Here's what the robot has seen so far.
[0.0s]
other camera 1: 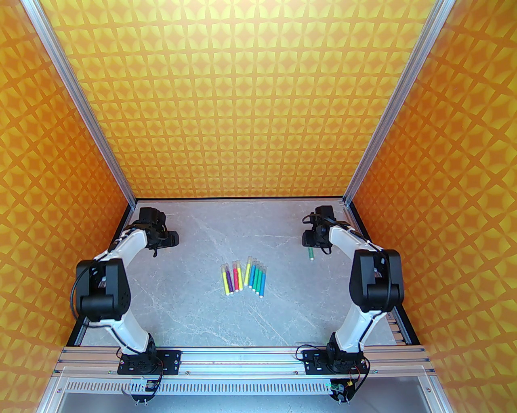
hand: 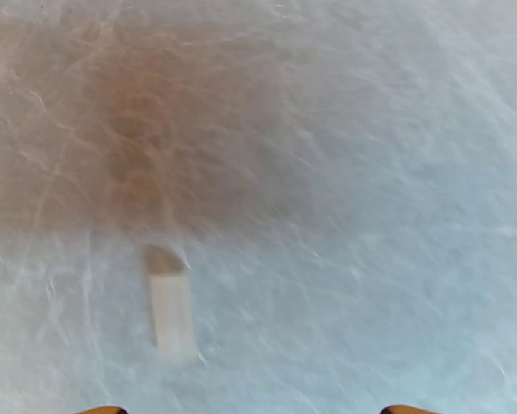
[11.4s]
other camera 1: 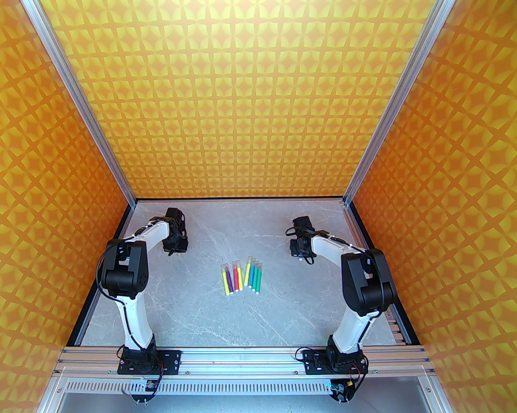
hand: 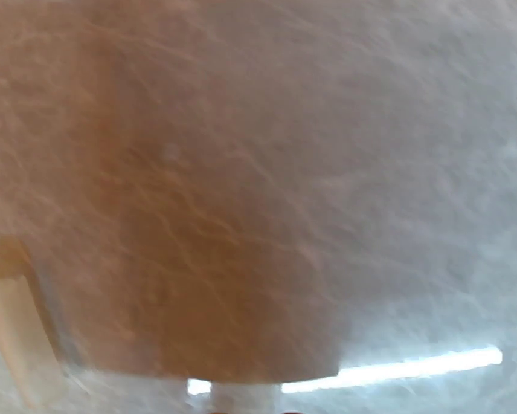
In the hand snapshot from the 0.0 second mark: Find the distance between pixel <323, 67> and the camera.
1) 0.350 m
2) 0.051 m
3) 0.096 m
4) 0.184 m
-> 4
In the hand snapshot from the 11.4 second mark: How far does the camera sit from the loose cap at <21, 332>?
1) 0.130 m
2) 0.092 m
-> 2
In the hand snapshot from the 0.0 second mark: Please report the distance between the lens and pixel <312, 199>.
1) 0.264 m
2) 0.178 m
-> 2
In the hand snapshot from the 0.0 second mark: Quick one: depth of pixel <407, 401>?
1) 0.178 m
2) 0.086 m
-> 1
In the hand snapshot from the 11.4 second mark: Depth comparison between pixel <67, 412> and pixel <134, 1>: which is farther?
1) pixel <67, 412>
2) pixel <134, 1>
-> 1
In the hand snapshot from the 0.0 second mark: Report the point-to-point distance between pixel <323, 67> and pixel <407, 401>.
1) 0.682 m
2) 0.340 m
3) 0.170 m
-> 3
